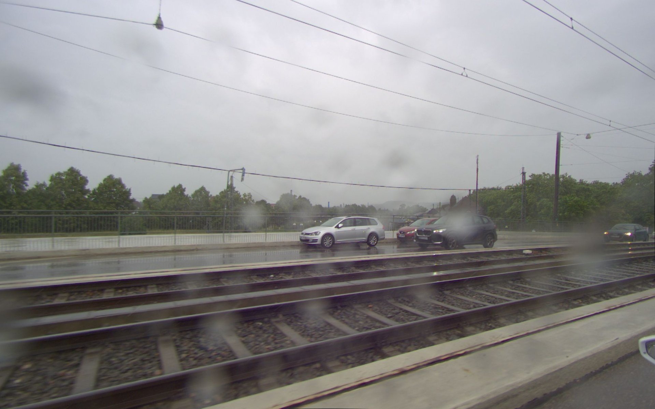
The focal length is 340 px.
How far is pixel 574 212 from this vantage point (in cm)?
5129

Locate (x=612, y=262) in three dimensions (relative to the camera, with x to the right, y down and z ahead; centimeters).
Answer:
(817, 156, 972)

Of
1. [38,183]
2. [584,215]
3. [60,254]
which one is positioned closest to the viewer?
[60,254]

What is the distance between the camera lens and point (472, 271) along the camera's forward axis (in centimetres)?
772

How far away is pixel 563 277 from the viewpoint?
761 cm

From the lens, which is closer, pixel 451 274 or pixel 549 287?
pixel 549 287

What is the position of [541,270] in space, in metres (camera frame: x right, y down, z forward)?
(5.12, 1.48, 8.15)

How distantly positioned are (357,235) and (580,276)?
9882 mm

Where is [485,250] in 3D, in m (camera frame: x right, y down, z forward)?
(5.54, 1.49, 11.93)

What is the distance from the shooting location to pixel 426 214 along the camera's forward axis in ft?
91.8

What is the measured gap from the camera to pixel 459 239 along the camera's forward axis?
600 inches

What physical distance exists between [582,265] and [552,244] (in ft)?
18.4

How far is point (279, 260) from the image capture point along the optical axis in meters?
8.99

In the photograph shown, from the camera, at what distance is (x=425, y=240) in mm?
15743

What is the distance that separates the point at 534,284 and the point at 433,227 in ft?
28.8

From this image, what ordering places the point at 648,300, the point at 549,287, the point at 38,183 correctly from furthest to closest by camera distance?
the point at 38,183
the point at 549,287
the point at 648,300

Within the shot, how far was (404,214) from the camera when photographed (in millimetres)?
26823

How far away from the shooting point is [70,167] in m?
61.8

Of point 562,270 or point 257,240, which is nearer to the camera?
point 562,270

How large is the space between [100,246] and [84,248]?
0.48 metres

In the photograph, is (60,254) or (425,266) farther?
(60,254)

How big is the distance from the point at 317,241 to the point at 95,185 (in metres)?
71.5

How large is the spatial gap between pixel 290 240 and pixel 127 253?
7000 mm
